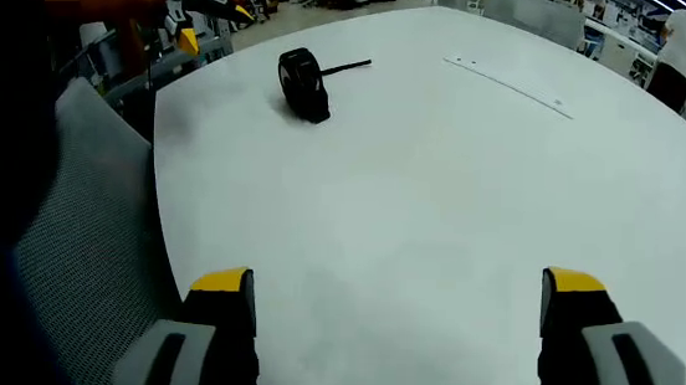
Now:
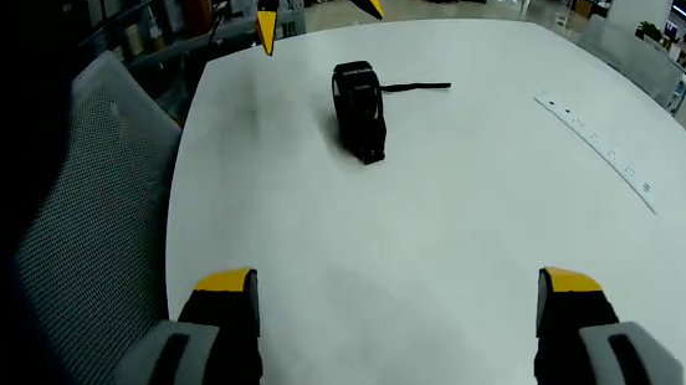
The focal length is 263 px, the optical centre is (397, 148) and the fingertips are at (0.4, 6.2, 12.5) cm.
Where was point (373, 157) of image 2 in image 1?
[322, 117]
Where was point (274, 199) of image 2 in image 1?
[241, 178]
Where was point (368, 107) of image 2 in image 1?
[312, 77]
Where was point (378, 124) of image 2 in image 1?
[321, 93]
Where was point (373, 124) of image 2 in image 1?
[316, 94]
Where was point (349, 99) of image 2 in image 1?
[297, 75]
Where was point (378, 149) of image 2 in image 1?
[324, 110]
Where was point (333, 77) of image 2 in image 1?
[279, 64]
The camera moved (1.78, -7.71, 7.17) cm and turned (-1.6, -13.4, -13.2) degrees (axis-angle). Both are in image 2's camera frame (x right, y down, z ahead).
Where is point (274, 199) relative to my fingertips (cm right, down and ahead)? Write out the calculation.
Same point in image 1: (241, 178)
Lens distortion: too large to triangulate
Depth ≈ 24.5 cm
Right of the camera ≈ -12.6 cm
Down from the camera ≈ 5.2 cm
Offset = (right, down, depth) - fingertips = (-12.6, 5.2, 24.5) - (0.4, 6.2, 12.5) = (-13.0, -1.0, 12.0) cm
Between the fingers? no
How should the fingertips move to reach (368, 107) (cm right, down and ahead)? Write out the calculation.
Same point in image 1: (312, 77)
Lens distortion: too large to triangulate
Depth ≈ 26.8 cm
Right of the camera = (x - centre x) · depth / focal length = (368 - 397) · 26.8 / 263 = -3.0 cm
Down from the camera = (y - centre y) · depth / focal length = (107 - 148) · 26.8 / 263 = -4.2 cm
Offset = (right, down, depth) - fingertips = (-3.0, -4.2, 26.8) - (0.4, 6.2, 12.5) = (-3.4, -10.4, 14.3) cm
Between the fingers? no
